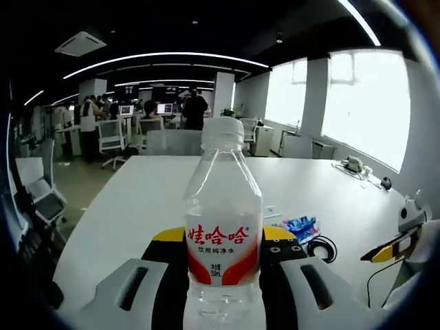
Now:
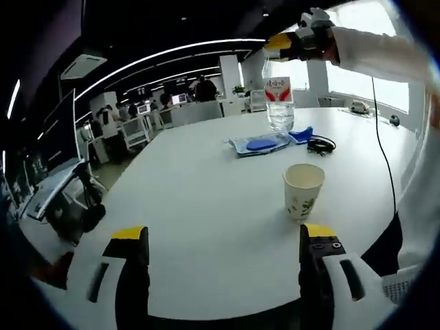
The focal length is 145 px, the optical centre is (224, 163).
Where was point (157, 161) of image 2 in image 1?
[113, 232]
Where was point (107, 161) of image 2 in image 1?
[80, 155]
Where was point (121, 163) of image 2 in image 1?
[91, 164]
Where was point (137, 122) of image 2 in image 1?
[116, 124]
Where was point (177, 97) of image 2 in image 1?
[163, 106]
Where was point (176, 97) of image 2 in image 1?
[162, 106]
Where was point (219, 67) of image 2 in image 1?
[214, 82]
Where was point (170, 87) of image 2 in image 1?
[159, 94]
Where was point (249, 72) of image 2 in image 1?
[242, 95]
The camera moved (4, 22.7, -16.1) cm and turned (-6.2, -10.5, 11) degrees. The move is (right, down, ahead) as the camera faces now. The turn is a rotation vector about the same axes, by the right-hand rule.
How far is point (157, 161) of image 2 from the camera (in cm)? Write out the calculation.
Same point in image 1: (113, 232)
Lens distortion: too large to triangulate
Depth ≈ 53.4 cm
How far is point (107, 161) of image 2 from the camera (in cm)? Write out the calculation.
Same point in image 1: (80, 155)
Lens distortion: too large to triangulate
Depth ≈ 293.2 cm
